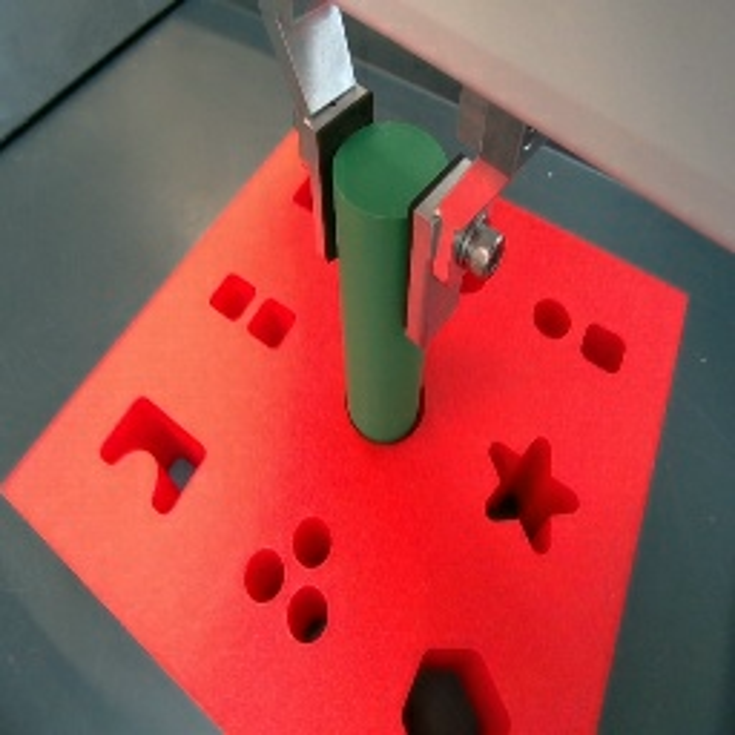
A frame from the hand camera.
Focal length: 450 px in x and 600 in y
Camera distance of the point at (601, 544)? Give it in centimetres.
17.1 centimetres
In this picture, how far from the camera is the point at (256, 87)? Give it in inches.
15.1 inches
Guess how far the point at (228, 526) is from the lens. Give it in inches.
6.9 inches
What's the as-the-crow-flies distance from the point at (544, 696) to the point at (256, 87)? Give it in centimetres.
38.4 centimetres
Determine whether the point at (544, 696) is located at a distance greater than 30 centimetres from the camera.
no
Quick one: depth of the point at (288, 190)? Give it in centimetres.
25.4 centimetres
